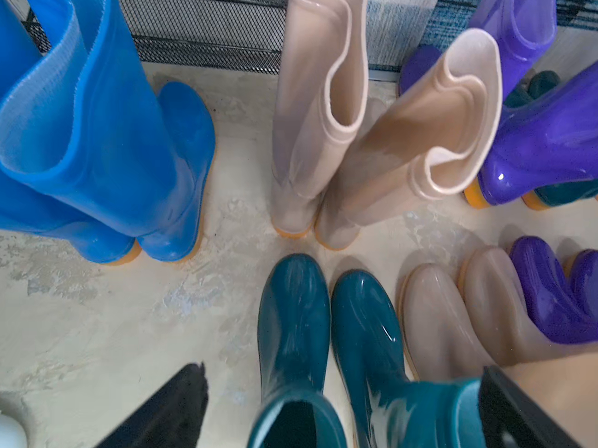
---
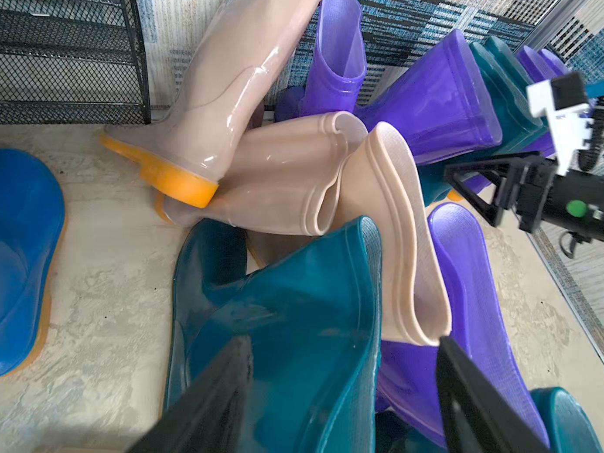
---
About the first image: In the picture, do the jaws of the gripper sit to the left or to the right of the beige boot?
left
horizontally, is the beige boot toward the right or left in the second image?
left
